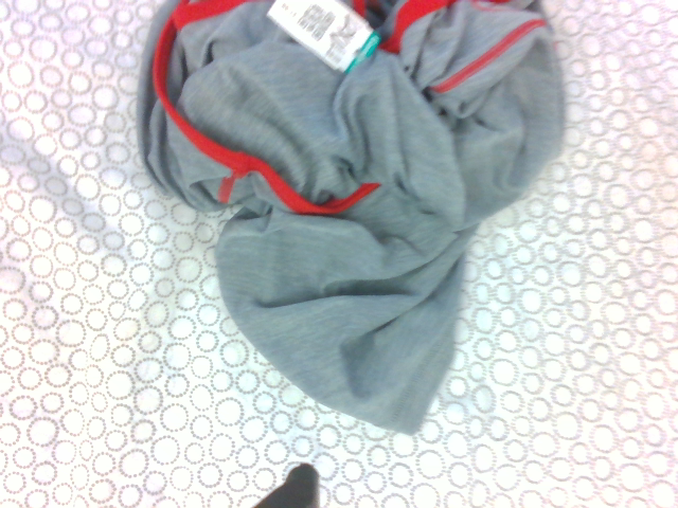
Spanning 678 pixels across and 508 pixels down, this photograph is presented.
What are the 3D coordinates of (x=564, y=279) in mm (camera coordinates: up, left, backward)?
(-23, -159, -459)

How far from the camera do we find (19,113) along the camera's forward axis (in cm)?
44.3

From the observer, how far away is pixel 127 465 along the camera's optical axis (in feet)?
1.345

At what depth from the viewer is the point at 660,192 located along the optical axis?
0.469 metres

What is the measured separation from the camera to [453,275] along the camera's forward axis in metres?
0.442

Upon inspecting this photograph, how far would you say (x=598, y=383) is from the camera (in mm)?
444

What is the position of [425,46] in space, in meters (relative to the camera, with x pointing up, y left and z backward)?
(0.126, -0.053, -0.402)

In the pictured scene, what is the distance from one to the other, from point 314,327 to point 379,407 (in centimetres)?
6.7

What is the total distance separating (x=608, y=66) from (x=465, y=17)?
0.139 meters

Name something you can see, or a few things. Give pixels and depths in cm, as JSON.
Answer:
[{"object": "clothes", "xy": [351, 202], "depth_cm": 43.7}]

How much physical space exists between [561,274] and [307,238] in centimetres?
18.5

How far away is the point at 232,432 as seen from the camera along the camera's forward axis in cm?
41.8

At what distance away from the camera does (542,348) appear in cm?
44.8

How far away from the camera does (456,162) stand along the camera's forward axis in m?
0.404

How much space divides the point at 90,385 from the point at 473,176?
0.288 meters
